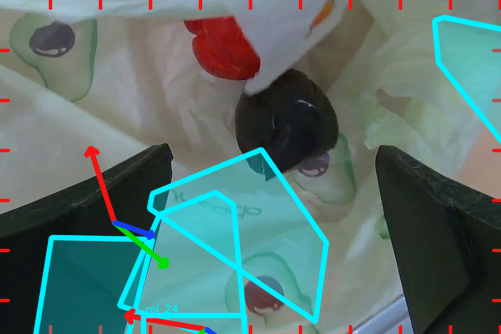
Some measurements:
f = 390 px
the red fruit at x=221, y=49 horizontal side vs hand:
Left.
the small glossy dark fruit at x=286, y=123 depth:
7 in.
